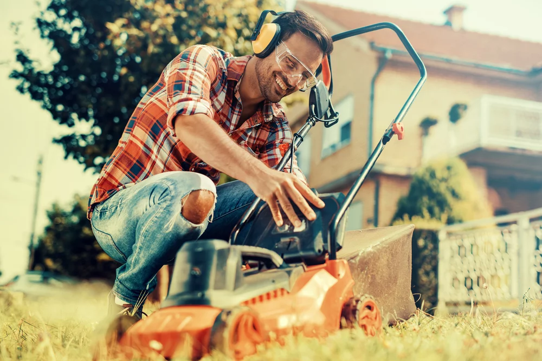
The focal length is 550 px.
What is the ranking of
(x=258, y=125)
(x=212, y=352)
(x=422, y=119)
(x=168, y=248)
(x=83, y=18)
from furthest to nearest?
(x=422, y=119) → (x=83, y=18) → (x=258, y=125) → (x=168, y=248) → (x=212, y=352)

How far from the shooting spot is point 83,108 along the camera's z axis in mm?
6762

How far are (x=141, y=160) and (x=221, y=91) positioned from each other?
463 mm

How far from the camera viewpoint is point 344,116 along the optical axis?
13367mm

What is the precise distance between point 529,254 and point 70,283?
14793 mm

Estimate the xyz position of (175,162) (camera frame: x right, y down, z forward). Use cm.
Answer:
(-41, -8, 239)

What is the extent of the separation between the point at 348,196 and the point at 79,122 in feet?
18.6

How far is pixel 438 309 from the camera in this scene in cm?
338

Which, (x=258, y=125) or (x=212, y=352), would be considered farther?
(x=258, y=125)

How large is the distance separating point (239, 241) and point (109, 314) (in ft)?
1.98

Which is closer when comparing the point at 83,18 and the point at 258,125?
the point at 258,125

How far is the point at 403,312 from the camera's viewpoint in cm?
238

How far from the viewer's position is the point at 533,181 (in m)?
12.5

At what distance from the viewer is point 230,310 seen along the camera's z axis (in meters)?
1.51

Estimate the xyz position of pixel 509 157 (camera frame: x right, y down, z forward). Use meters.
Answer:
(5.11, -0.49, 11.87)

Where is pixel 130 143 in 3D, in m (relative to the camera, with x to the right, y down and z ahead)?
(-0.61, -0.16, 2.39)

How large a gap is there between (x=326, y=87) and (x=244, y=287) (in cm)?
141

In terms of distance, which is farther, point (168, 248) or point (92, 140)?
point (92, 140)

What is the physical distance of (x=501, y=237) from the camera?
6918mm

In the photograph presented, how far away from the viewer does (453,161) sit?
33.4ft

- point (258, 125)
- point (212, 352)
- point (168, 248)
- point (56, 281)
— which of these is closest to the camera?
point (212, 352)

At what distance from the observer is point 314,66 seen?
2.46 m

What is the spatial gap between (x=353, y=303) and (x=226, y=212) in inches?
31.9
